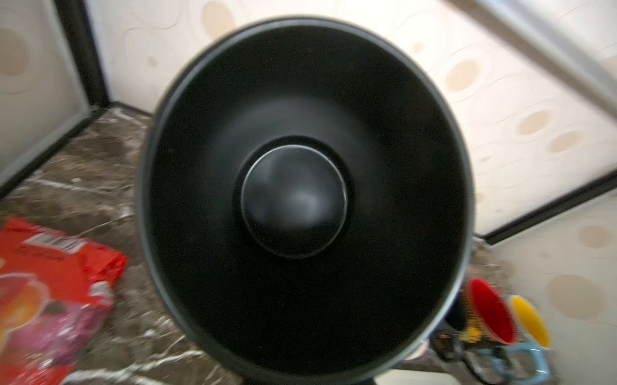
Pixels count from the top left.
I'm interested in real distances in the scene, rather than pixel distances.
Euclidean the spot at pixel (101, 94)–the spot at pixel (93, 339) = 43.3 centimeters.
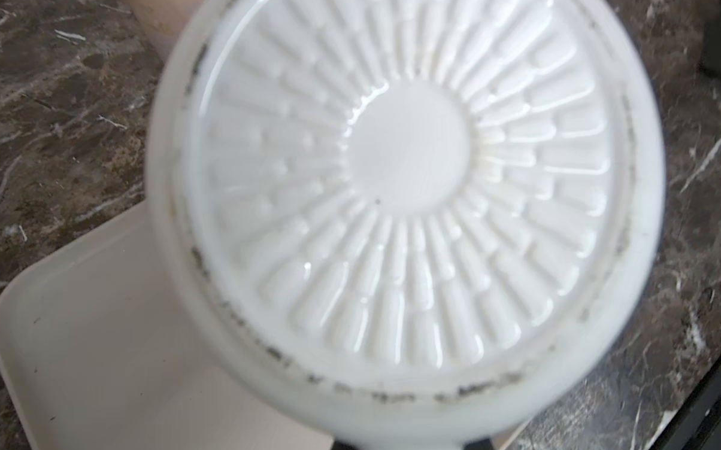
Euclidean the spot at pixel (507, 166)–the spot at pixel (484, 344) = 2.7 centimeters.
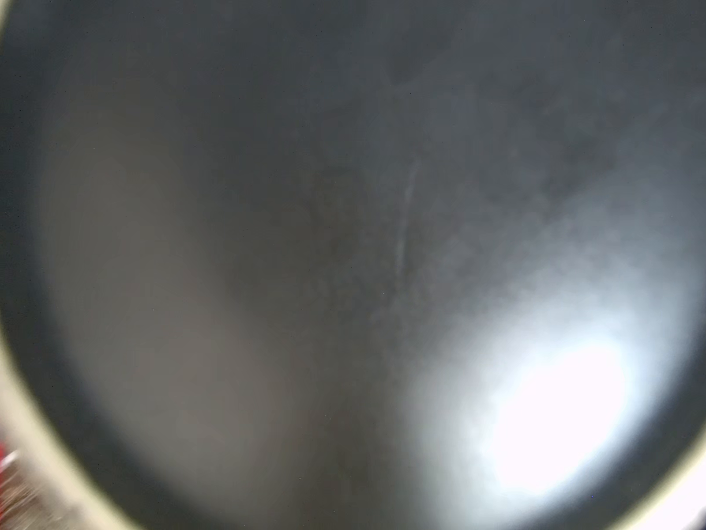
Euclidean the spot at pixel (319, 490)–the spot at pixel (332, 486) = 0.4 centimeters.
